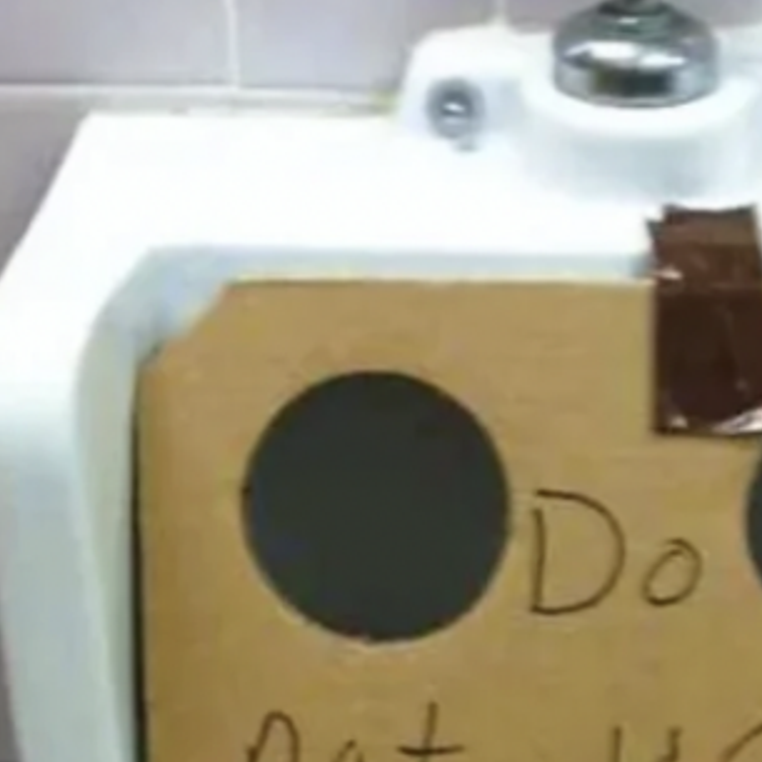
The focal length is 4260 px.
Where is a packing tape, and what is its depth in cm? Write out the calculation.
Pixel: (715, 326)
Opposite edges: (705, 211), (723, 438)
Size in the image = sqrt((723 - 705)**2 + (438 - 211)**2) = 228 px
Real size ~ 8.0 cm
Distance from the camera = focal length * real size / size in the image = 4260 * 8.0 / 228 = 149.5 cm
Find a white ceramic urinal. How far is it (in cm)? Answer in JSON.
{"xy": [585, 216], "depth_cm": 152.5}
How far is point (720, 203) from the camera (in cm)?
154.6
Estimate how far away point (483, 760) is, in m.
1.527
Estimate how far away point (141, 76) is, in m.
1.666
